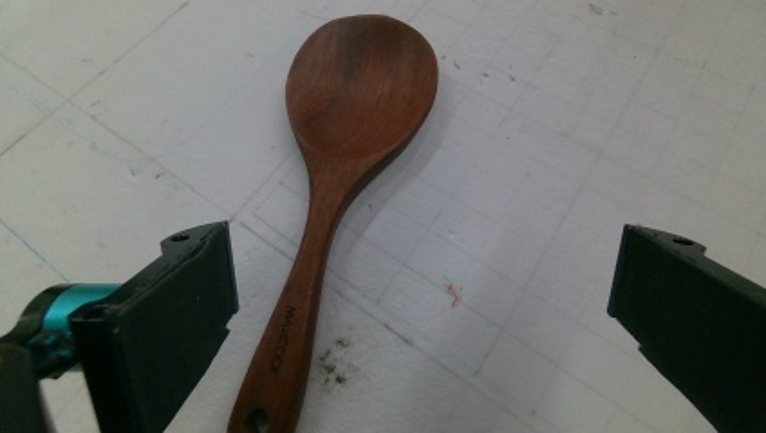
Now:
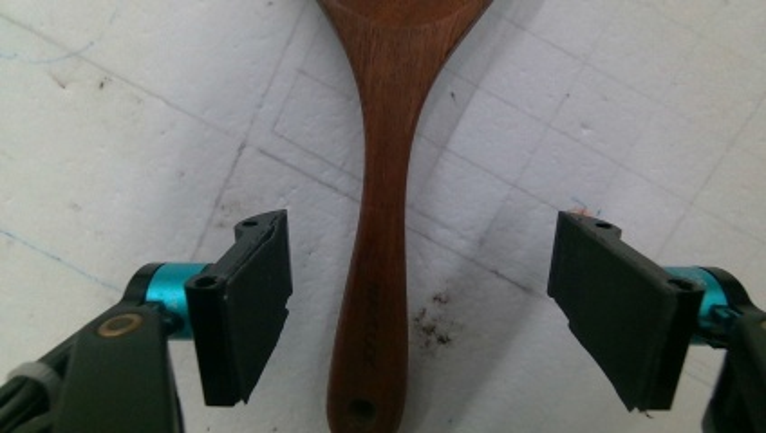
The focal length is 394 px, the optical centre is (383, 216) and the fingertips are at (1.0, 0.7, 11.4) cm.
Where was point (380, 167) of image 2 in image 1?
[312, 231]
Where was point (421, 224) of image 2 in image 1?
[337, 284]
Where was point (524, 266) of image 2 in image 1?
[408, 323]
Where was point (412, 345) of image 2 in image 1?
[314, 381]
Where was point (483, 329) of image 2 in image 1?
[372, 373]
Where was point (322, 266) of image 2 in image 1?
[260, 307]
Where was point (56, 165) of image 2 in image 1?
[104, 217]
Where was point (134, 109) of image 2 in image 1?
[171, 191]
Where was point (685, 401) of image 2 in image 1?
out of view
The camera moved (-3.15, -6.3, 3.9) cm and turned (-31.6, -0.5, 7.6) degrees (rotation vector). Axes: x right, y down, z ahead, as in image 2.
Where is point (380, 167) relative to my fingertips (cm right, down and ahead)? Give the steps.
In image 1: (312, 231)
Lens distortion: small
With the camera's turn undone = (312, 231) rotated by (31.6, 0.5, -7.6) degrees = (293, 6)
Parallax in y = 6 - 167 = -161 px
Pixels from centre = 6 - 216 = -210 px
Depth = (focal length * move down - pixels from centre * move ahead) / parallax = (394 * (-6.3) - (-210) * 3.9) / (-161) = (-2482.2 - (-819)) / (-161) = -1663.2 / (-161) = 10.3 cm
Right of the camera = (x - centre x) * depth / focal length = (380 - 383) * 10.3 / 394 = -0.1 cm
Down from the camera = (y - centre y) * depth / focal length = (167 - 216) * 10.3 / 394 = -1.3 cm
Offset = (right, down, depth) - fingertips = (-0.1, -1.3, 10.3) - (1.0, 0.7, 11.4) = (-1.1, -2.0, -1.1) cm
Would the fingertips close on that exact spot? no
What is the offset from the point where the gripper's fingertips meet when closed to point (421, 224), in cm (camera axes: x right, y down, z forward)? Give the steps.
In image 1: (337, 284)
Lens distortion: small
With the camera's turn undone = (337, 284) rotated by (31.6, 0.5, -7.6) degrees = (333, 65)
Parallax in y = 65 - 224 = -159 px
Pixels from centre = 65 - 216 = -151 px
Depth = (focal length * move down - pixels from centre * move ahead) / parallax = (394 * (-6.3) - (-151) * 3.9) / (-159) = (-2482.2 - (-588.9)) / (-159) = -1893.3 / (-159) = 11.9 cm
Right of the camera = (x - centre x) * depth / focal length = (421 - 383) * 11.9 / 394 = 1.1 cm
Down from the camera = (y - centre y) * depth / focal length = (224 - 216) * 11.9 / 394 = 0.2 cm
Offset = (right, down, depth) - fingertips = (1.1, 0.2, 11.9) - (1.0, 0.7, 11.4) = (0.1, -0.5, 0.5) cm
Would the fingertips close on that exact spot? maybe
